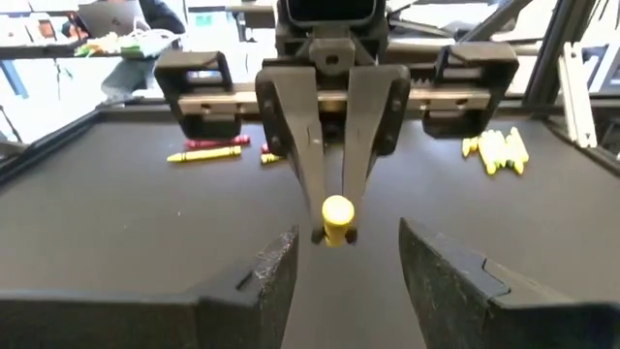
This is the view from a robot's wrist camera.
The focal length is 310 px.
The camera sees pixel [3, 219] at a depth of 30.3 centimetres.
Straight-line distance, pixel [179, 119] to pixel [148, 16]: 207.8 centimetres.
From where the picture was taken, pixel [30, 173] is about 37.7 centimetres away.
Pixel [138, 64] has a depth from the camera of 219.0 centimetres.
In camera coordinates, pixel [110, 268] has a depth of 25.0 centimetres.
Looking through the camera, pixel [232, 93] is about 17.3 centimetres away.
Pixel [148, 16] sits 182.4 centimetres from the camera.
